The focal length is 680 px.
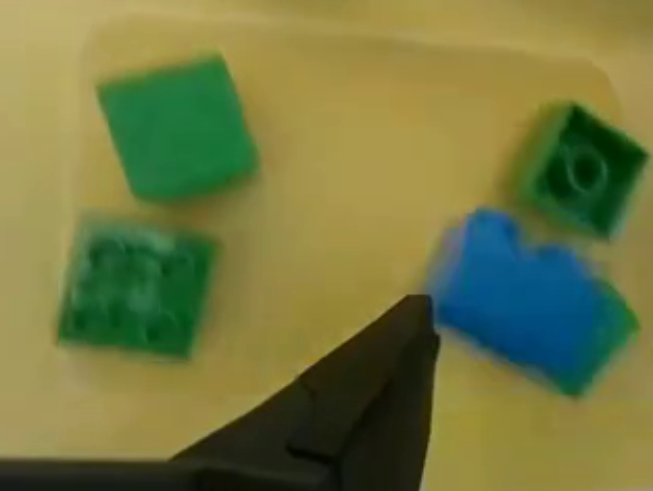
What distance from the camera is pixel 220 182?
173 mm

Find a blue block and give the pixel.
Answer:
(520,297)

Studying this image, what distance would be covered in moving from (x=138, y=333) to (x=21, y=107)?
0.069 meters

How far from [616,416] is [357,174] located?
0.124 meters

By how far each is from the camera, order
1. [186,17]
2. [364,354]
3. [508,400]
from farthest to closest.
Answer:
1. [508,400]
2. [186,17]
3. [364,354]

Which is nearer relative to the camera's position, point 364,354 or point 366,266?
point 364,354

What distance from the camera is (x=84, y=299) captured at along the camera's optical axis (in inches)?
6.95

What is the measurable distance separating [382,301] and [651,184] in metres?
0.103

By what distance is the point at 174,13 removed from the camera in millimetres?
196

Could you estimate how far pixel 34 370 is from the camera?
0.653 ft

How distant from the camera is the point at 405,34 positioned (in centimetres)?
20.5

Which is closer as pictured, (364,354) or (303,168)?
(364,354)

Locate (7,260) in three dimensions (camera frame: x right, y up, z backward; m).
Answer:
(-0.081, -0.003, -0.196)

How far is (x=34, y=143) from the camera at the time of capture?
0.196 m

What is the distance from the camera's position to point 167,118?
6.55 inches

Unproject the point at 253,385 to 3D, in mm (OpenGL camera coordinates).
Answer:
(-20, -40, -206)

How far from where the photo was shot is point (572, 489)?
224mm
